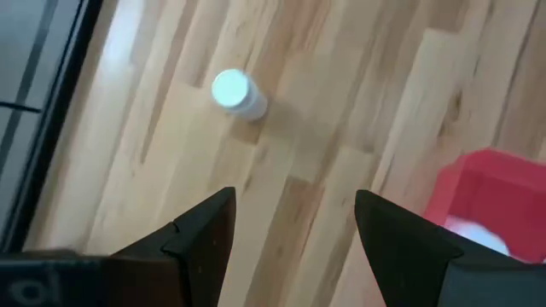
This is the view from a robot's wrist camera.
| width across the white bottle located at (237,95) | 37 mm |
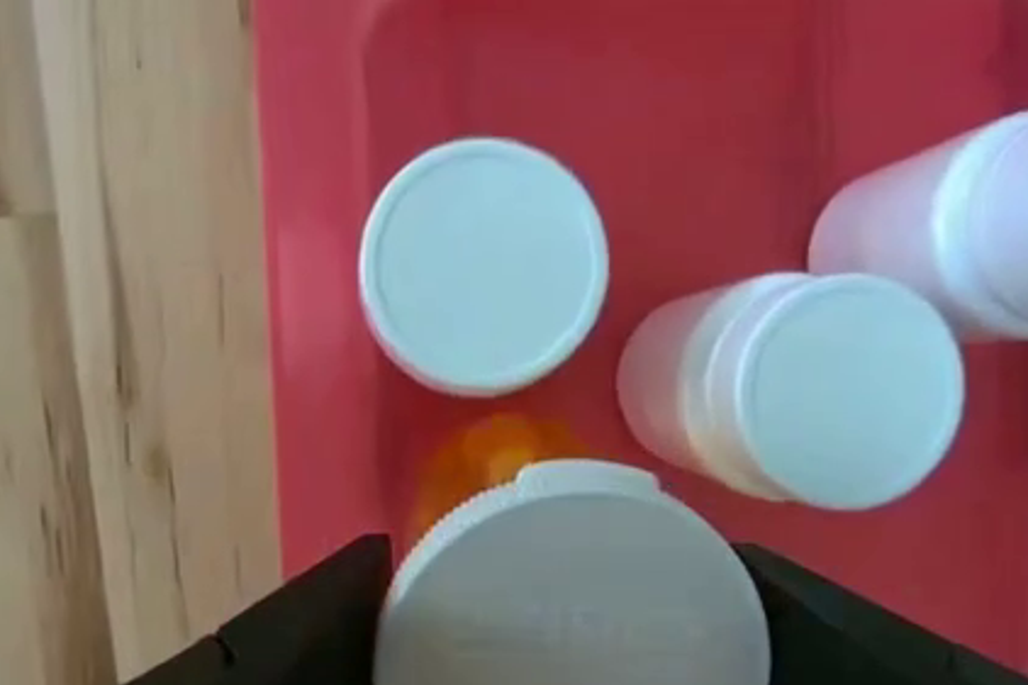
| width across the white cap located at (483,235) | 35 mm |
